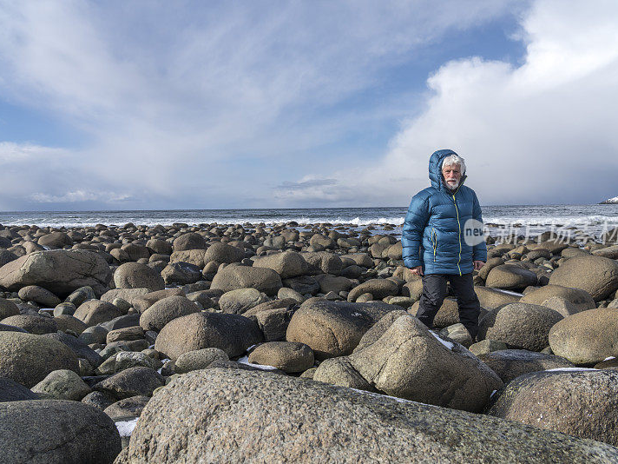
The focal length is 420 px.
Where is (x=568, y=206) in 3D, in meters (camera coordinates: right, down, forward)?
(42.20, -4.16, 69.19)

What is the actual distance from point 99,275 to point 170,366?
14.8ft

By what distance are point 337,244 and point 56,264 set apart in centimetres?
1001

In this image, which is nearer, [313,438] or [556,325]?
[313,438]

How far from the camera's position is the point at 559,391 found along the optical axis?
7.20 feet

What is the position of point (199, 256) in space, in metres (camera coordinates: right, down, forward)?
(-2.48, 0.56, 9.58)

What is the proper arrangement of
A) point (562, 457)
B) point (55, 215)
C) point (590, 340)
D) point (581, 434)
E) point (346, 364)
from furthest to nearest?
1. point (55, 215)
2. point (590, 340)
3. point (346, 364)
4. point (581, 434)
5. point (562, 457)

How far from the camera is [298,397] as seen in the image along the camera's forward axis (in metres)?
1.65

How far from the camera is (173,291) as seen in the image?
632cm

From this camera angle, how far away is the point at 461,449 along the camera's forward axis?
1.44m

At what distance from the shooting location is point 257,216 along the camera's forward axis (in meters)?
44.2

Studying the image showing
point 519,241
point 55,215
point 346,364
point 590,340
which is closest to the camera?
point 346,364

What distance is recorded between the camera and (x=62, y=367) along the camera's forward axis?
133 inches

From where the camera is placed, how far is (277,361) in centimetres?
372

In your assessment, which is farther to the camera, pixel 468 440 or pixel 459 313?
pixel 459 313

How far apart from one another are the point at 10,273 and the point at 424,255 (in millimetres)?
6559

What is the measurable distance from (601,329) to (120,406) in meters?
3.93

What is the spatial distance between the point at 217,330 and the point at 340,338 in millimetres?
1221

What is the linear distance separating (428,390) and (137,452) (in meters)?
1.60

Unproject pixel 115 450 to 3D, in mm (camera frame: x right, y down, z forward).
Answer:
(-984, 1108, 2154)

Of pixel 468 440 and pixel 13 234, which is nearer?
pixel 468 440

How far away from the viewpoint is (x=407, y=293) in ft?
23.4

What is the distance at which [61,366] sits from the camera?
3.37m
